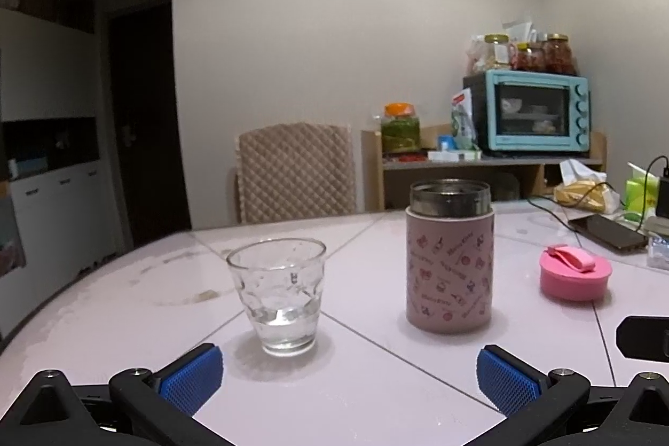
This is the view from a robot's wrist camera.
**Question:** If the image were rotated by four quarter turns, would the pink cap at pixel (575, 275) sit on the left or right?
**Answer:** Right.

**Question:** Would pushing the bottle at pixel (449, 259) to the right, as seen from the camera, move it toward the pink cap at pixel (575, 275)?
**Answer:** Yes.

